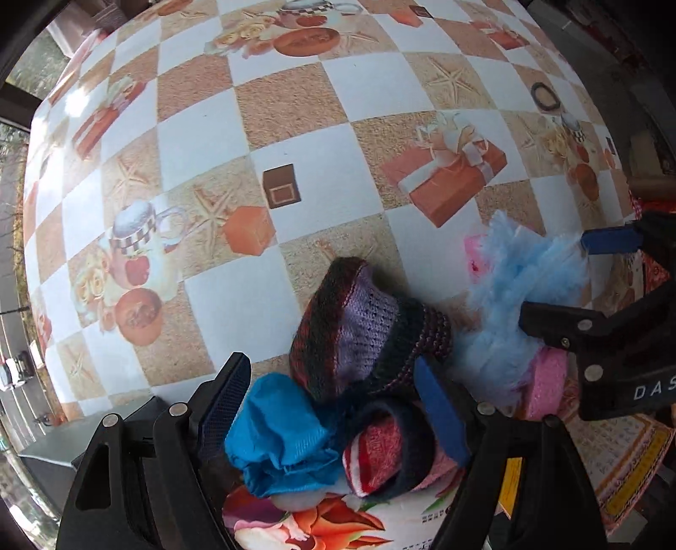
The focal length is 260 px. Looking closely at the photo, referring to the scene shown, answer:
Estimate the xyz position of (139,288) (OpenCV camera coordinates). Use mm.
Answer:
(-134, 0, 145)

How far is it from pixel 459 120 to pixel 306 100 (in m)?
0.109

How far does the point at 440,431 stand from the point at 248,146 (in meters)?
0.179

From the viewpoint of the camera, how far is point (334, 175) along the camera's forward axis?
0.144 m

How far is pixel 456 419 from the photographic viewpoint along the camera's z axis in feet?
0.223

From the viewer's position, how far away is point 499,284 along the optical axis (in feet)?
0.364

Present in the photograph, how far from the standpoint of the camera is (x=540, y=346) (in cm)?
10.1

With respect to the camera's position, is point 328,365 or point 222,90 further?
point 222,90

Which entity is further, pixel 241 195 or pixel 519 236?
pixel 241 195

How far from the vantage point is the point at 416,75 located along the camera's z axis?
13.8 centimetres

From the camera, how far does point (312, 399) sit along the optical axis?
110mm

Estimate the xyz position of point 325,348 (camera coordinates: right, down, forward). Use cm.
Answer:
(-0.3, 2.5, 10.7)

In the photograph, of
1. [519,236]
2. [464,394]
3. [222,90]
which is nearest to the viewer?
[464,394]

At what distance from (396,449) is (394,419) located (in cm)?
1.5

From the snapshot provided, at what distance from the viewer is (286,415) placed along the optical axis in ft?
0.353

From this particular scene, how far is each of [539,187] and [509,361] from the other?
0.490 feet

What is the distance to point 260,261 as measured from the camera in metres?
0.147
